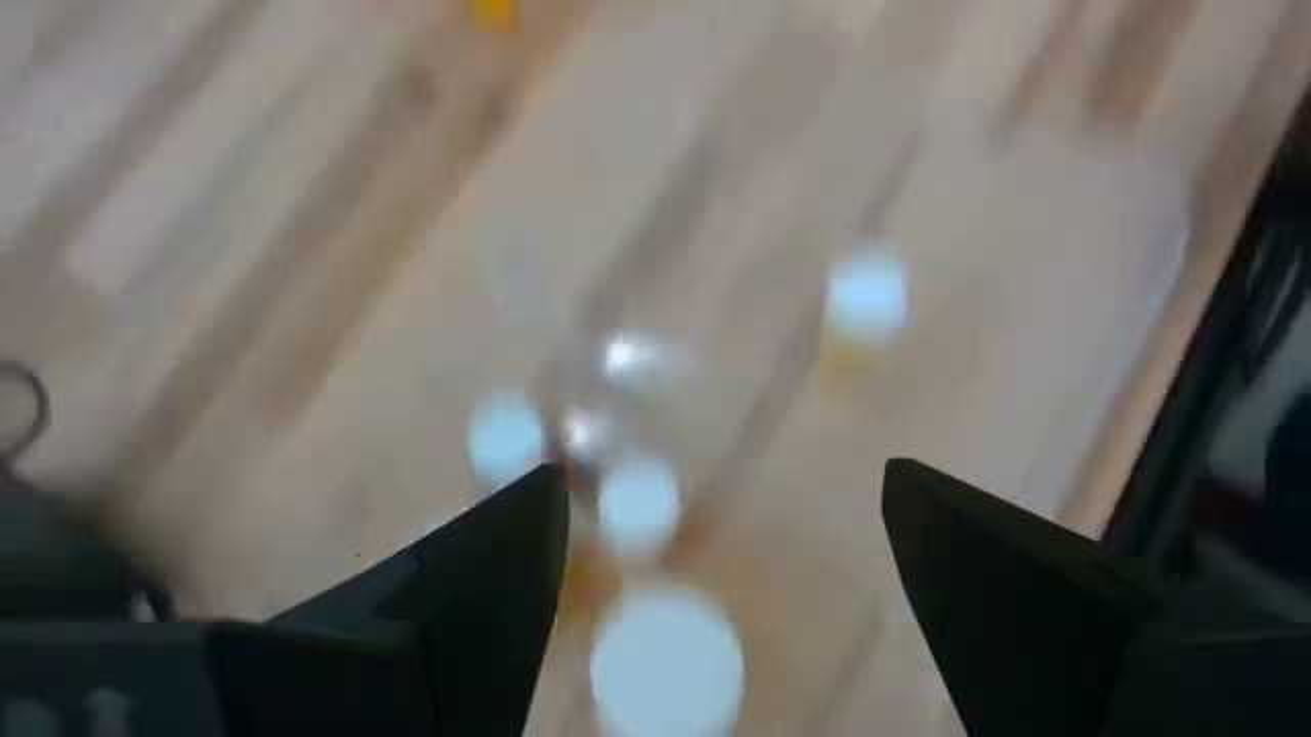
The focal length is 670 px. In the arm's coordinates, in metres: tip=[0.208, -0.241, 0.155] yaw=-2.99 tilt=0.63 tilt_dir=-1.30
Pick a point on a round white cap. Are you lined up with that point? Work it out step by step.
Round white cap: at (640, 508)
Spot straight below the gripper: (722, 534)
Gap right in the picture ≈ -0.025 m
Gap up in the picture ≈ 0.006 m
Picture right, in the arm's axes = (cos(yaw), sin(yaw)) = (cos(-2.99), sin(-2.99)) = (-0.989, -0.151)
Picture up, in the arm's axes = (-sin(yaw), cos(yaw)) = (0.151, -0.989)
Move = gap right · picture right + gap up · picture up = -0.025 · (-0.989, -0.151) + 0.006 · (0.151, -0.989) = (0.026, -0.002) m
New position = tip + move = (0.208, -0.241) + (0.026, -0.002) = (0.234, -0.243) m
Distance to move = √(0.026² + (-0.002)²) = 0.026 m
Lined up (within 0.02 m)? 0.026 ≥ 0.02, so no
